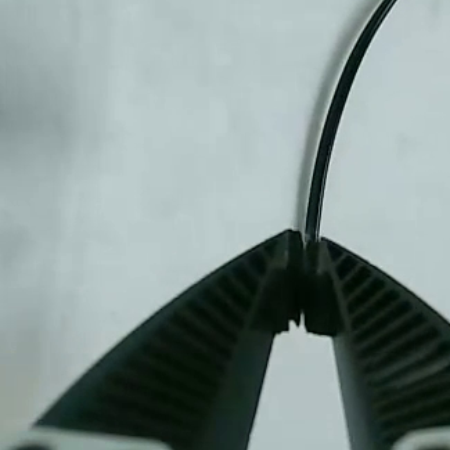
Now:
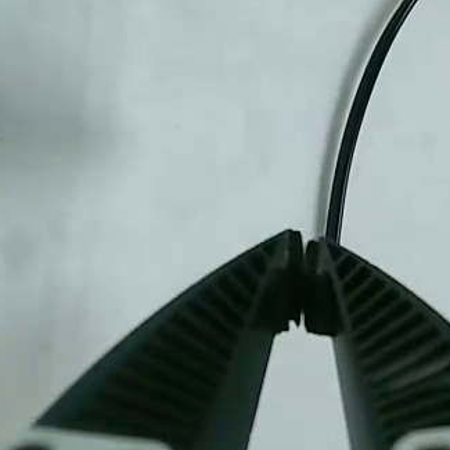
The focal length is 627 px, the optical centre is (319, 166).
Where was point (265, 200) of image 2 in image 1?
[247, 197]
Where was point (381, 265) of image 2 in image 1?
hidden
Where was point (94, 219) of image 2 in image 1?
[83, 215]
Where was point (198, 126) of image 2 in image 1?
[183, 126]
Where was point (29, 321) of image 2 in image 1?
[20, 313]
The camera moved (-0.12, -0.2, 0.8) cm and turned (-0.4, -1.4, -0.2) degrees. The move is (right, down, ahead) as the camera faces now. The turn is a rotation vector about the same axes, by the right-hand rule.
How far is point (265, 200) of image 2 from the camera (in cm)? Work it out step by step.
Match in image 1: (247, 197)
Lens distortion: small
With the camera's turn undone = (247, 197) rotated by (0.4, 1.4, 0.2) degrees = (262, 192)
Disparity in y = 192 − 200 = -8 px, too small to triangulate
Estimated depth ≈ 18.5 cm
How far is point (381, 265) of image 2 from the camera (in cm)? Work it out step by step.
Match in image 1: hidden, so can't triangulate
Estimated depth ≈ 22.2 cm
